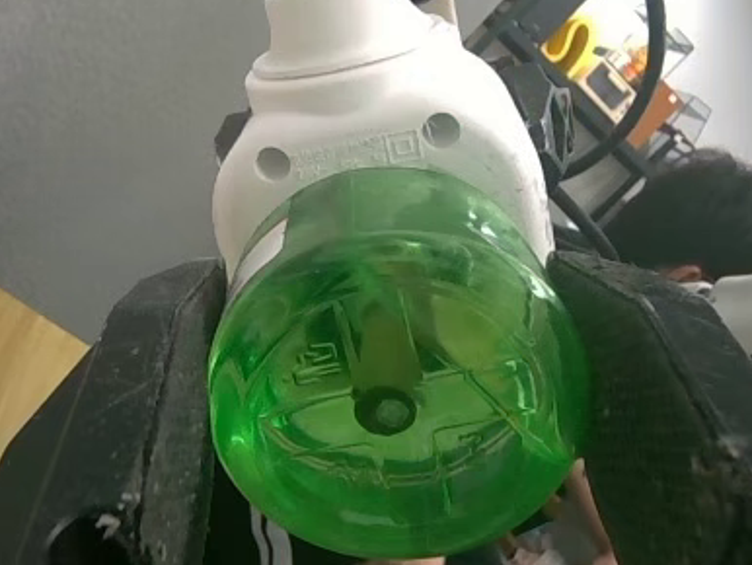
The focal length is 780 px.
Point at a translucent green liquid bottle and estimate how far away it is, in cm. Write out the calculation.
Location: (398, 367)
Opposite edges: (211, 362), (585, 362)
Span in the image = 585 - 211 = 374 px
Physical span ≈ 4.1 cm
Depth = focal length * physical span / span in the image = 780 * 4.1 / 374 = 8.6 cm
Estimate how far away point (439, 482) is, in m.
0.089
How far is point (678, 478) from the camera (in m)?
0.065
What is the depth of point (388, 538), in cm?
9.0
